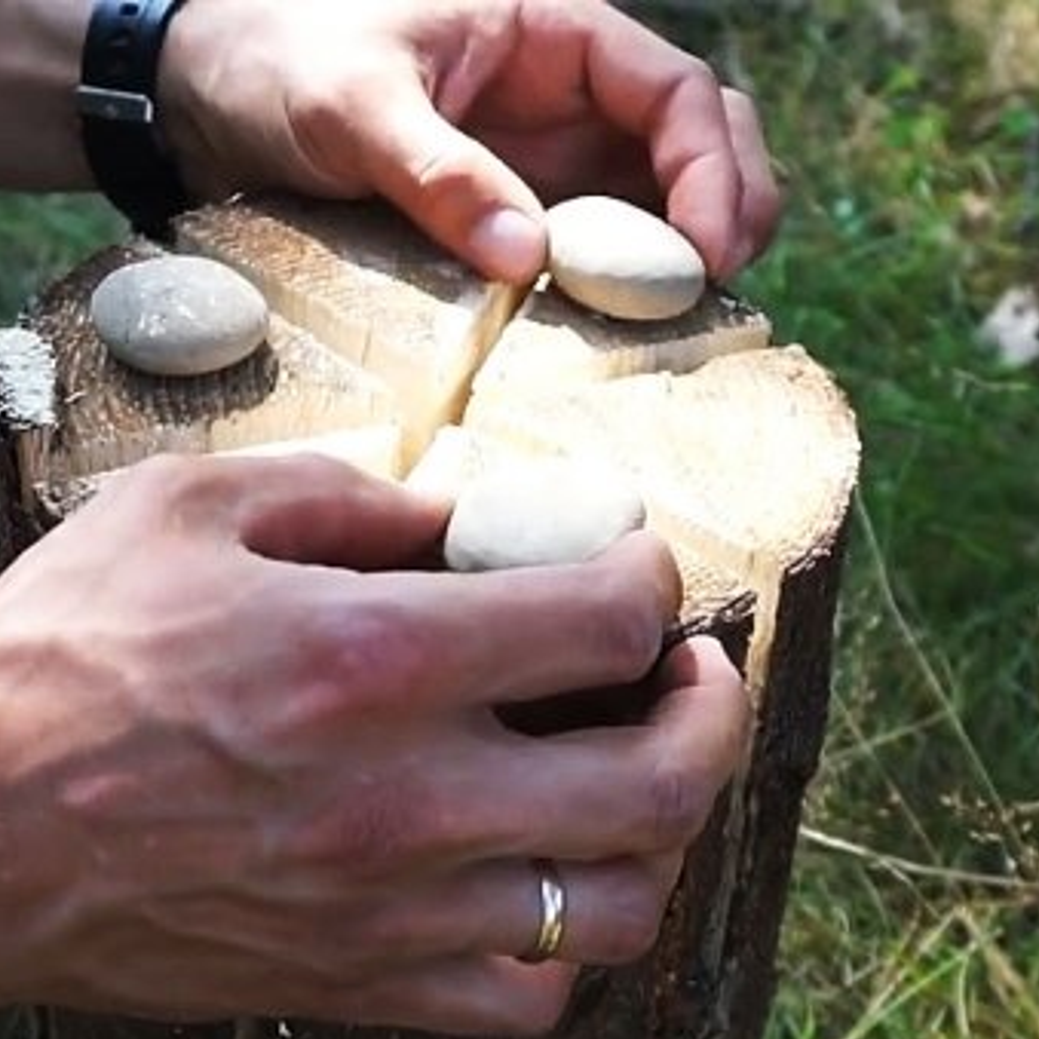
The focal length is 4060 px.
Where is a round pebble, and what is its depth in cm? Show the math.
Position in the image: (540, 516)
Opposite edges: (445, 534), (639, 498)
Size in the image = sqrt((639 - 445)^2 + (534 - 498)^2) = 197 px
Actual size ≈ 3.8 cm
Distance from the camera = focal length * actual size / size in the image = 4060 * 3.8 / 197 = 78.3 cm
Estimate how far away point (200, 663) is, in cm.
70.1
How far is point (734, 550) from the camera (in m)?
0.811
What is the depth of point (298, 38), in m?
0.912
